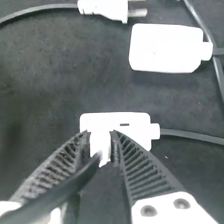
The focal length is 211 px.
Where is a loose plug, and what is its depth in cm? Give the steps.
Location: (109, 7)
Opposite edges: (79, 11), (146, 11)
Apparent size = 146 - 79 = 67 px
Real size ≈ 5.4 cm
Depth = focal length · real size / apparent size = 211 · 5.4 / 67 = 17.0 cm
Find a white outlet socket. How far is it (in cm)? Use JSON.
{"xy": [117, 126], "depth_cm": 14.5}
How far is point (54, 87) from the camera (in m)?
0.176
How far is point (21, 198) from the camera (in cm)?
7.8
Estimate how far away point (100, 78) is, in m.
0.172
